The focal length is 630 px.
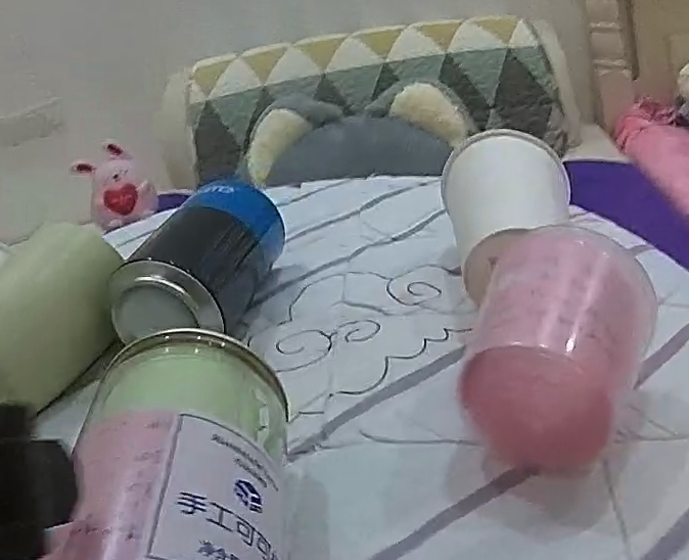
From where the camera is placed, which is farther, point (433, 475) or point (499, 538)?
point (433, 475)

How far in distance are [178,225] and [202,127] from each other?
860 millimetres

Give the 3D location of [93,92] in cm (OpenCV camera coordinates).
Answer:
(-52.8, -44.8, 130.4)

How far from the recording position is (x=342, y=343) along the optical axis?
11.45 inches

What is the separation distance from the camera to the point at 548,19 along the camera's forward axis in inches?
43.88

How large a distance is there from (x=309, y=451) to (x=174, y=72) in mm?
1207

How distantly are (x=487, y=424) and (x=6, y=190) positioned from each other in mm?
1561

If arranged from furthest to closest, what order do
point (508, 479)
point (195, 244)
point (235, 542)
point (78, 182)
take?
point (78, 182)
point (195, 244)
point (508, 479)
point (235, 542)

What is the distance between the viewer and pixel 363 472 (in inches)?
8.32

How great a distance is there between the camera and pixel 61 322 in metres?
0.283

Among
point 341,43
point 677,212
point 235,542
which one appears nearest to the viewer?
point 235,542

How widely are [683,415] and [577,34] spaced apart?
3.636ft

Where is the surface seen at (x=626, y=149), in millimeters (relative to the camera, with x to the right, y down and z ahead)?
(492, -251, 1013)

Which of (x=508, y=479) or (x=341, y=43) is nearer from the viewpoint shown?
(x=508, y=479)

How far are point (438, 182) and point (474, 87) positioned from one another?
61.9 centimetres

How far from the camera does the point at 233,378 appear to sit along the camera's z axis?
0.179 meters

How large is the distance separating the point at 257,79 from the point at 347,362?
3.086ft

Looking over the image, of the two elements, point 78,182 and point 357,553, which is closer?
point 357,553

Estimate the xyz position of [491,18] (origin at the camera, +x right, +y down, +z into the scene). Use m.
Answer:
(0.290, -0.500, 1.099)

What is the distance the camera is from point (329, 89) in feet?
3.488

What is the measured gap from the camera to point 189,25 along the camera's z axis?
1.214m

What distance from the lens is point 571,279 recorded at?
20.1 cm

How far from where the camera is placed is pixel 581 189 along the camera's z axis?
33.24 inches
